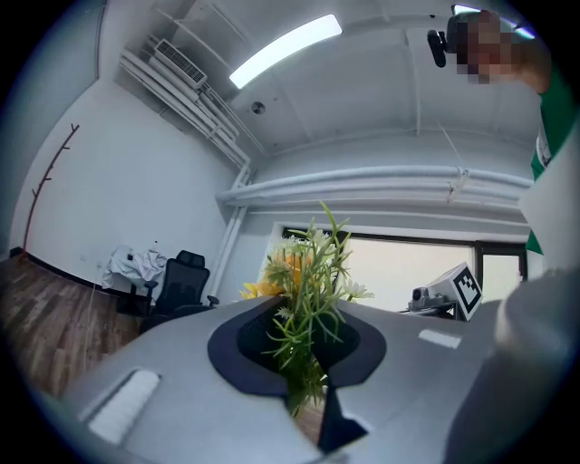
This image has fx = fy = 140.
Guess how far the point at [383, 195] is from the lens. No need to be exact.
109 cm
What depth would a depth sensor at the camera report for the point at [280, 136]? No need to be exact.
218 cm
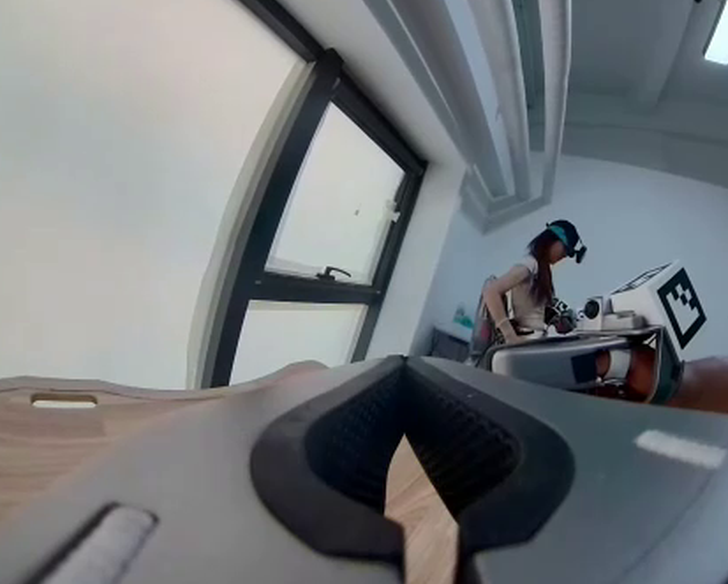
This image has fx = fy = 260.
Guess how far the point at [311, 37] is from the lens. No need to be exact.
68 cm
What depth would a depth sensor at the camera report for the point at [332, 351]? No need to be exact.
158 cm
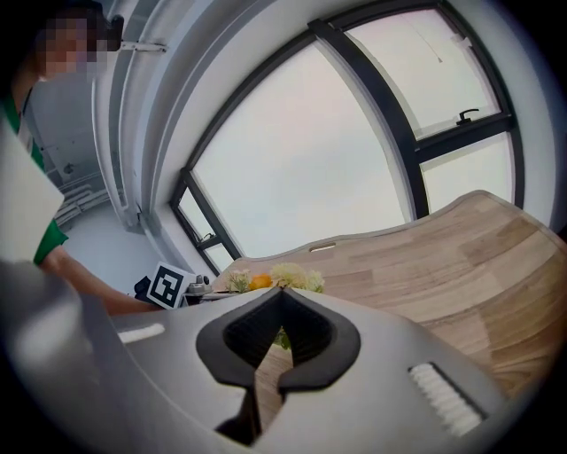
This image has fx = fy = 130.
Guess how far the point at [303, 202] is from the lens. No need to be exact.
94 cm
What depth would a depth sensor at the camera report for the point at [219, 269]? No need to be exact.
209 cm
